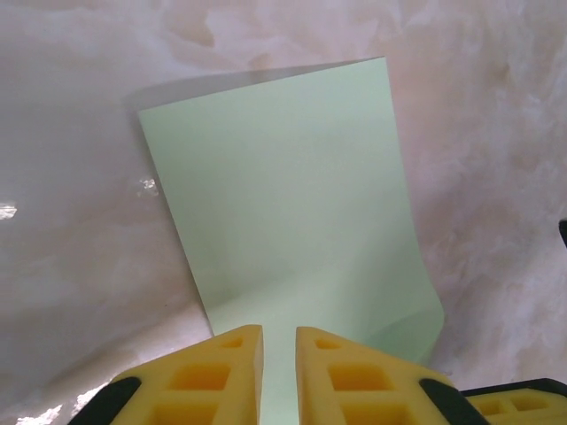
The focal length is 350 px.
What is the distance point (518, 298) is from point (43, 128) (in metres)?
0.243

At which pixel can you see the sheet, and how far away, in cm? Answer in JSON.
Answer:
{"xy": [291, 195], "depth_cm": 11.9}

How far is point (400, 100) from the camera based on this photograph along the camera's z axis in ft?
0.455

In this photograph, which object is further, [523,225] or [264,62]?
[523,225]

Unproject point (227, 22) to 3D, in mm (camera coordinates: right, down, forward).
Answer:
(-15, -57, 102)

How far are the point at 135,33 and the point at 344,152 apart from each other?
0.076m

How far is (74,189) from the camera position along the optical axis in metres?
0.088

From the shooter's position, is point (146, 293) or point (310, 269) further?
point (310, 269)

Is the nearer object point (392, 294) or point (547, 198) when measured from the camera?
point (392, 294)

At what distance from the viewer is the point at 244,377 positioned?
0.211ft

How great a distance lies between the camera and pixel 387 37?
0.132m

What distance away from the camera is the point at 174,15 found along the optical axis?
94mm

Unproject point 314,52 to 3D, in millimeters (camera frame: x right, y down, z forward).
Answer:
(13, -55, 117)

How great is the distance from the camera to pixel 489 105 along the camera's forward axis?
0.168 m

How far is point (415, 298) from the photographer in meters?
0.158

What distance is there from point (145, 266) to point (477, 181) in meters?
0.156

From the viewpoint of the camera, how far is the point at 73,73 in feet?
0.278

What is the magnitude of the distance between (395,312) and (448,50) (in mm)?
117
